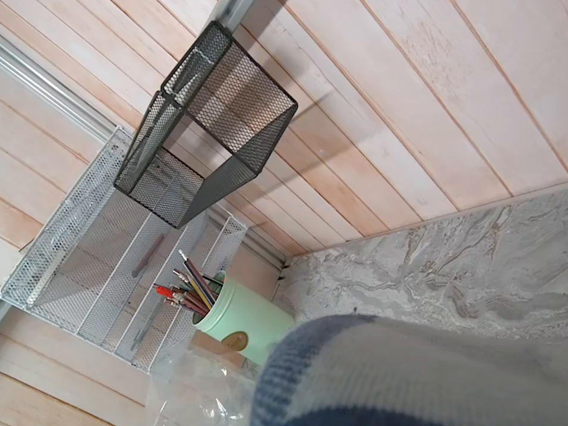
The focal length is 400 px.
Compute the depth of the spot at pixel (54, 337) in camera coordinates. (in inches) 28.4 in
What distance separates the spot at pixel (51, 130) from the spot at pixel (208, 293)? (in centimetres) 43.1 cm
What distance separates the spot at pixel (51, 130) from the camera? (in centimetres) 79.0 cm
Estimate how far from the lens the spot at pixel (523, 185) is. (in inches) 19.6 in
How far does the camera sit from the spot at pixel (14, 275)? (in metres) 0.625 m
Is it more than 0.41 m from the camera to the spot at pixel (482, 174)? yep
